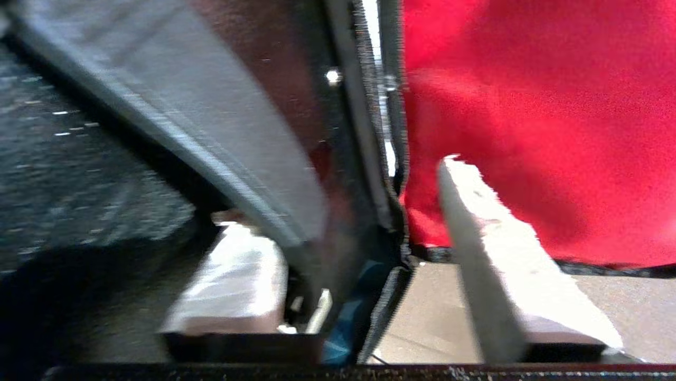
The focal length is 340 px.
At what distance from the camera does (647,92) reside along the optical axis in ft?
0.476
